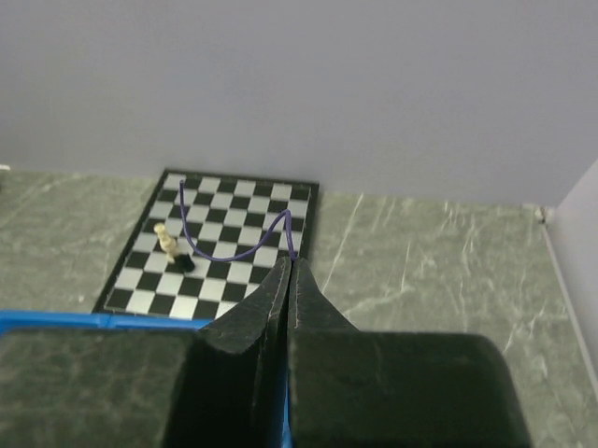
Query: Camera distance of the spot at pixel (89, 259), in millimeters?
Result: roughly 641mm
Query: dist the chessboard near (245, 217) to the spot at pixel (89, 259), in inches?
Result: roughly 11.1in
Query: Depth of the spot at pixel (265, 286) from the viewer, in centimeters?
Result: roughly 11.0cm
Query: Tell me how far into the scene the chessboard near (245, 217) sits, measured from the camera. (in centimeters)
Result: roughly 66.2cm
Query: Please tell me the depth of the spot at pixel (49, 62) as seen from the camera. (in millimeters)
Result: roughly 573mm
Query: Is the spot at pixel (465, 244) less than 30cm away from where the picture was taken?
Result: no
